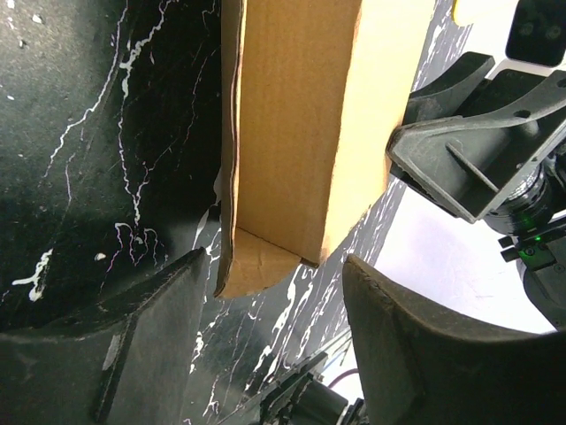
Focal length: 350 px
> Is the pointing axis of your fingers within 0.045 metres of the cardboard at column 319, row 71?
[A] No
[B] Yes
[A]
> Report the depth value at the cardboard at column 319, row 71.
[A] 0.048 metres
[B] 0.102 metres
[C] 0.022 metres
[B]
